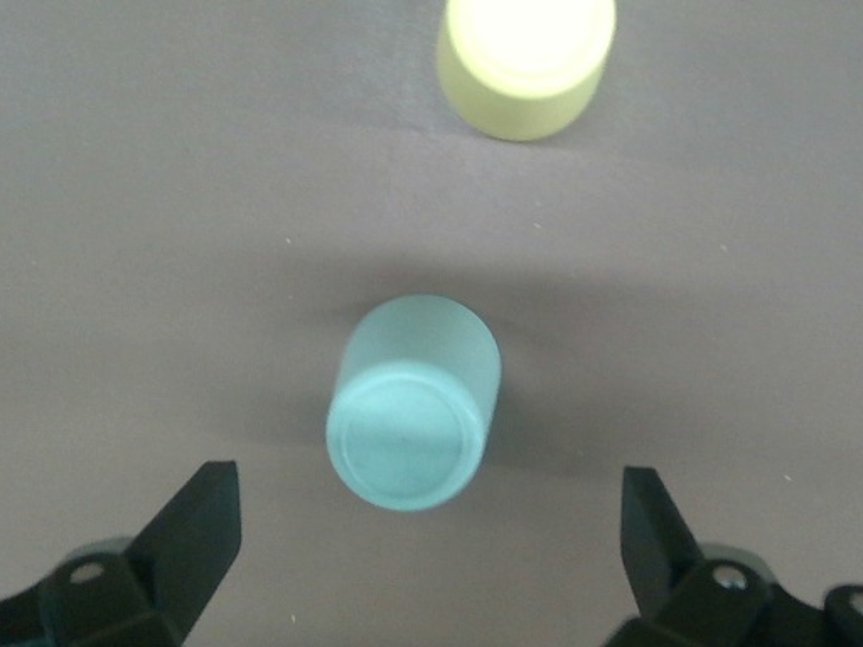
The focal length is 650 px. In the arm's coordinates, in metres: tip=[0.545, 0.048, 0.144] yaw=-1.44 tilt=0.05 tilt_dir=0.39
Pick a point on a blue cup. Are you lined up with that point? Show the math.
Blue cup: pixel (420, 364)
Going straight down, the gripper lands at: (449, 403)
Error right in the picture ≈ -0.010 m
Error up in the picture ≈ 0.012 m
Picture right, in the arm's axes = (cos(yaw), sin(yaw)) = (cos(-1.44), sin(-1.44)) = (0.130, -0.991)
Picture up, in the arm's axes = (-sin(yaw), cos(yaw)) = (0.991, 0.130)
Move = error right × picture right + error up × picture up = -0.010 × (0.130, -0.991) + 0.012 × (0.991, 0.130) = (0.011, 0.011) m
Goal = tip + move = (0.545, 0.048) + (0.011, 0.011) = (0.556, 0.059) m
Length of the move = √(0.011² + 0.011²) = 0.016 m
Lined up (within 0.02 m)? 0.016 < 0.02, so yes
